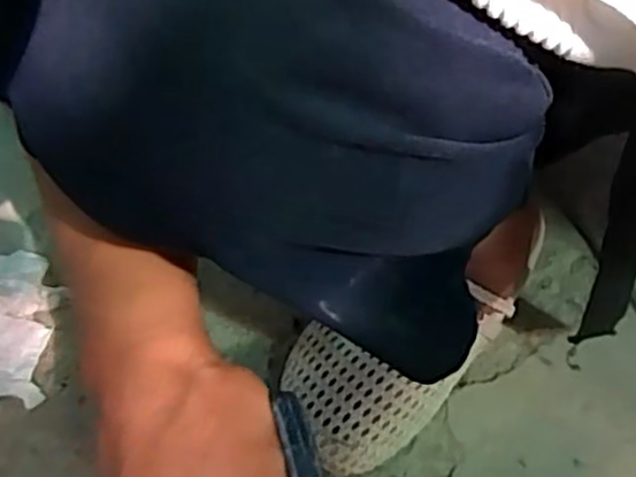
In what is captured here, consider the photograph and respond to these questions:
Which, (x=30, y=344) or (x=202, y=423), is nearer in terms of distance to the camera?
(x=202, y=423)

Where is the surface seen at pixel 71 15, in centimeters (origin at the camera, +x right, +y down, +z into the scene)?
(-5.5, -5.0, 17.2)

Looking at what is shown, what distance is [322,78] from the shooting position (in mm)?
173

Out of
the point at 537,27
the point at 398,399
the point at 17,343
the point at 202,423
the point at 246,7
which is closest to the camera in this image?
the point at 246,7

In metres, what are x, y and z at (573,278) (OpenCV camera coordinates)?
(0.192, 0.030, 0.572)

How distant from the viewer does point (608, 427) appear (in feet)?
1.631

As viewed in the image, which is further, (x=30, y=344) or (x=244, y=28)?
(x=30, y=344)

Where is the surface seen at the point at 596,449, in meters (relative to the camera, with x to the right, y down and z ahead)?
(0.177, 0.134, 0.487)

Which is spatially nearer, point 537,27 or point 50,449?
point 537,27

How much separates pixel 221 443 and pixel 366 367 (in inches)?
10.02

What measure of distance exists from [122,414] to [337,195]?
0.125m

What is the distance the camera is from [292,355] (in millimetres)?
526

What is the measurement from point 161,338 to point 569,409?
1.078ft

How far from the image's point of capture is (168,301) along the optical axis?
0.290 meters

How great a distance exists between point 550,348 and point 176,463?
352 millimetres

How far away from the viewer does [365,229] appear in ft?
0.731

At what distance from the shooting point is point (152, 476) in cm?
25.3

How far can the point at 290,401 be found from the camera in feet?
0.857

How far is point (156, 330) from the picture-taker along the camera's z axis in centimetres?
28.1

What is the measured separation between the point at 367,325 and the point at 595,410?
11.01 inches

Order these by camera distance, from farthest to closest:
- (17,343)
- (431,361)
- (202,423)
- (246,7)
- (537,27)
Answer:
(17,343)
(431,361)
(202,423)
(537,27)
(246,7)

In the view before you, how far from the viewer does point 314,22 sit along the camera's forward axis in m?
0.165
